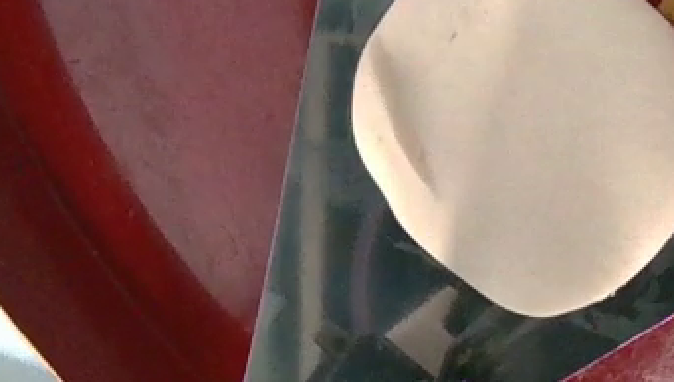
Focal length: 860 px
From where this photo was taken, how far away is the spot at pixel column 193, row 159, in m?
about 0.188 meters
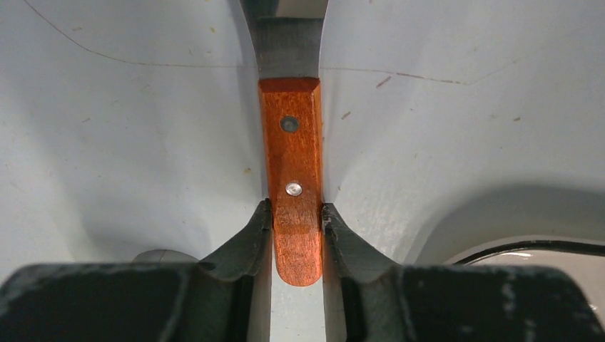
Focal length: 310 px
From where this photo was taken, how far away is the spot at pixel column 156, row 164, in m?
about 0.147 meters
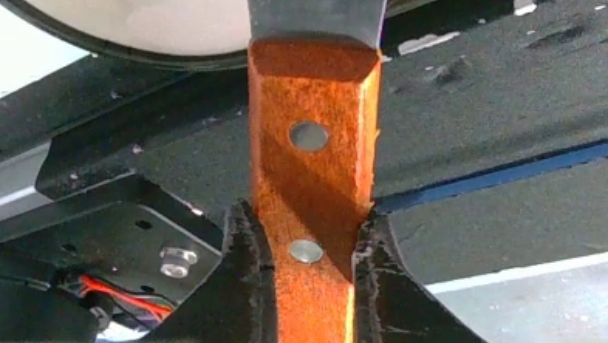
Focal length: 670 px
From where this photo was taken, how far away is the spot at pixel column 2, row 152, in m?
about 0.253 meters
